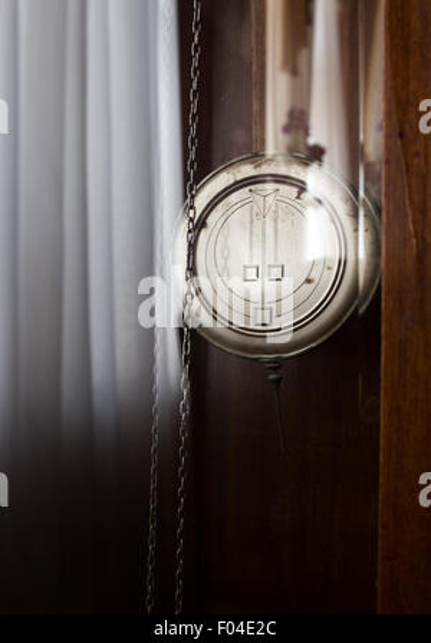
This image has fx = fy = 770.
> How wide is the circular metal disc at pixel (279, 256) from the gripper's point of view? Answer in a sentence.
Width-wise, the circular metal disc at pixel (279, 256) comes in at 15.0 cm.
